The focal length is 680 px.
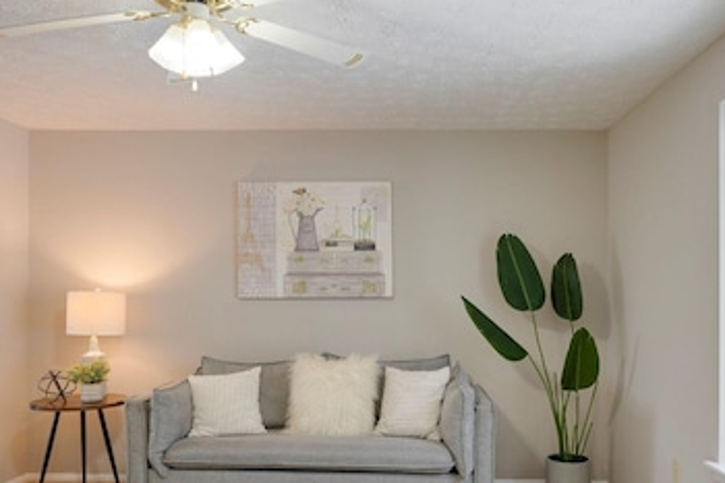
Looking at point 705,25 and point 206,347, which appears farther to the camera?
point 206,347

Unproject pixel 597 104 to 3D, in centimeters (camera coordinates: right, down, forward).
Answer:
(133, -76, 389)

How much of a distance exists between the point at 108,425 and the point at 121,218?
1.40m

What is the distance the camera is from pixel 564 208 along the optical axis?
4451mm

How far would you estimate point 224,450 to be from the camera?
3.56m

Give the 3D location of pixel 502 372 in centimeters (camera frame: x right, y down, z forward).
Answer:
(92, 86, 438)

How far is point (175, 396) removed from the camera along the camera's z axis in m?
3.72

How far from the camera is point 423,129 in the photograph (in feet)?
14.8

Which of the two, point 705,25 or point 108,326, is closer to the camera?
point 705,25

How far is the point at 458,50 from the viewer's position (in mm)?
3069

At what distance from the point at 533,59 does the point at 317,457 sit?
2242 millimetres

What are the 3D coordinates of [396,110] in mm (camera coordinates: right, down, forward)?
(204, -754, 4058)

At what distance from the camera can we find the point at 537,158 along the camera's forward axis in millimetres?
4494

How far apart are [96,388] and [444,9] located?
2927 mm

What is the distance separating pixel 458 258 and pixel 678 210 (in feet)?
4.98

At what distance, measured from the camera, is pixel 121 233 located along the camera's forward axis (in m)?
4.59

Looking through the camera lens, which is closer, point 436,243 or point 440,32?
point 440,32

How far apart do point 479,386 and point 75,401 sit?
7.97ft

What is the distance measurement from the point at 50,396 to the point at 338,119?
250 cm

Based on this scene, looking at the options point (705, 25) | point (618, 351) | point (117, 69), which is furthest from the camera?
point (618, 351)

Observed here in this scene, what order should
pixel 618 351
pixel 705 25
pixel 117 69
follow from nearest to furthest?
1. pixel 705 25
2. pixel 117 69
3. pixel 618 351

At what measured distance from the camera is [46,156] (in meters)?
4.66

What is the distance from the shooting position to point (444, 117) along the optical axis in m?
4.18
